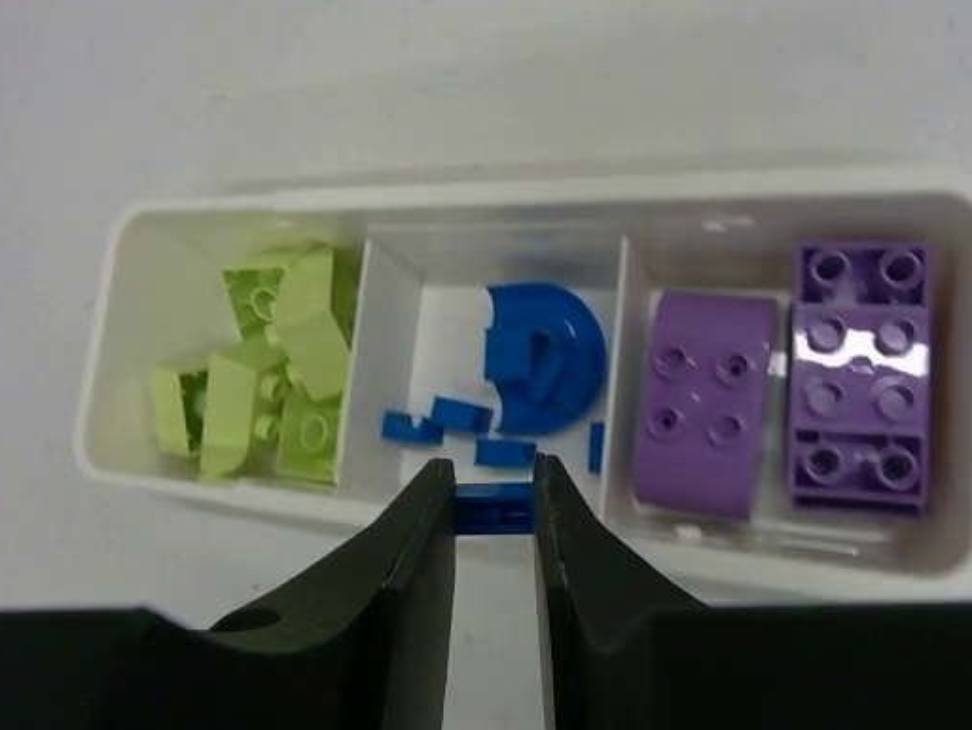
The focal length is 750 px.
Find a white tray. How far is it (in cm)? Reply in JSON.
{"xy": [622, 239], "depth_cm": 21.8}
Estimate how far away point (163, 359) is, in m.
0.281
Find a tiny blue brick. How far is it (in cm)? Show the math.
Position in the image: (453, 414)
Opposite edges: (433, 409), (490, 424)
Apparent size = sqrt((490 - 433)^2 + (424 - 409)^2) = 59 px
True size ≈ 2.0 cm
Depth = focal length * true size / apparent size = 750 * 2.0 / 59 = 25.4 cm
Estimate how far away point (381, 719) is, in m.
0.084
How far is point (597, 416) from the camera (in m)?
0.242
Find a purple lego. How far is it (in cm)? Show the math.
Position in the image: (711, 344)
Opposite edges: (690, 512), (715, 294)
Apparent size = sqrt((715 - 690)^2 + (512 - 294)^2) = 219 px
True size ≈ 6.0 cm
Depth = focal length * true size / apparent size = 750 * 6.0 / 219 = 20.5 cm
